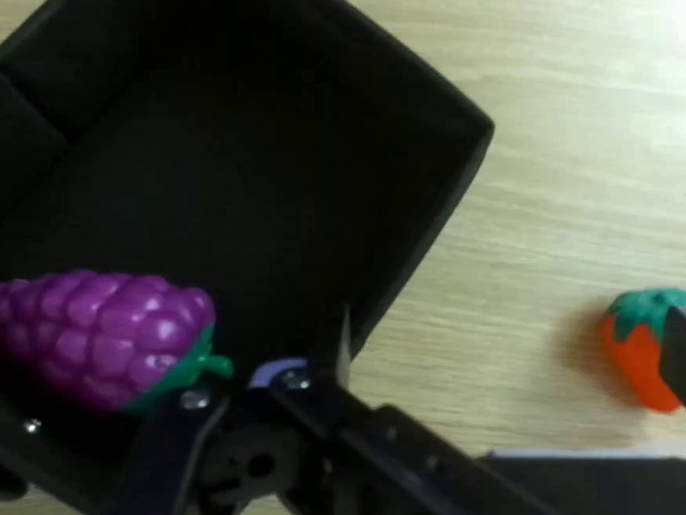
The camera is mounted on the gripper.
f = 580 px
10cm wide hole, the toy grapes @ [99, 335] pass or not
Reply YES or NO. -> YES.
